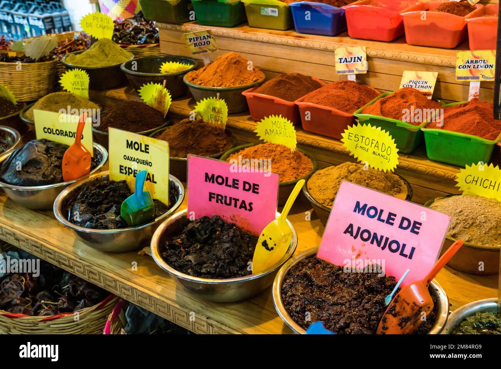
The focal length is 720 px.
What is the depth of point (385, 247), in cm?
155.1
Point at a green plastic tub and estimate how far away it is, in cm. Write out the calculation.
Pixel: (394, 128)
Edges: (360, 108), (420, 143)
Apparent size = sqrt((420 - 360)^2 + (143 - 108)^2) = 69 px
Real size: about 19.0 cm
Depth = focal length * real size / apparent size = 720 * 19.0 / 69 = 198.3 cm
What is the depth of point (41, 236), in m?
1.937
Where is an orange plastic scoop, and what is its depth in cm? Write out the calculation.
Pixel: (413, 301)
Edges: (388, 333), (461, 240)
Apparent size = sqrt((461 - 388)^2 + (333 - 240)^2) = 118 px
Real size: about 23.8 cm
Depth = focal length * real size / apparent size = 720 * 23.8 / 118 = 145.2 cm
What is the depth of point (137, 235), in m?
1.770
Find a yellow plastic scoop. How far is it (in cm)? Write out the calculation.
Pixel: (275, 237)
Edges: (256, 272), (303, 179)
Apparent size = sqrt((303 - 256)^2 + (272 - 179)^2) = 104 px
Real size: about 23.2 cm
Depth = focal length * real size / apparent size = 720 * 23.2 / 104 = 160.6 cm
